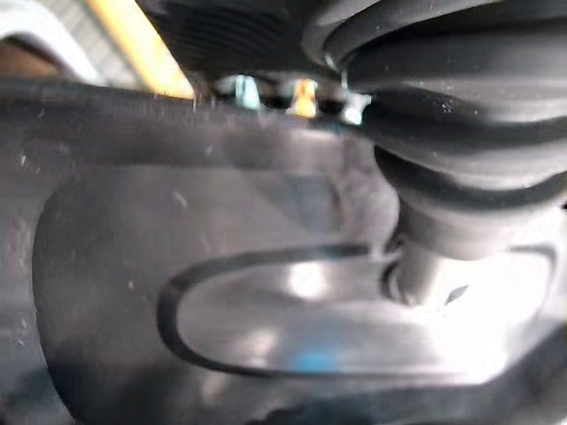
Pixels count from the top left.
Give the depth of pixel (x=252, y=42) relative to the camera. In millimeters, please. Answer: 78 mm
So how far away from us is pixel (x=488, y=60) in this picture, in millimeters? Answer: 55 mm
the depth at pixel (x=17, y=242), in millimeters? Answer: 83 mm
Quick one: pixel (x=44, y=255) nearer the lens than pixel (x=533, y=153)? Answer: No
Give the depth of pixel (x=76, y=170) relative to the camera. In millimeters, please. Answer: 88 mm
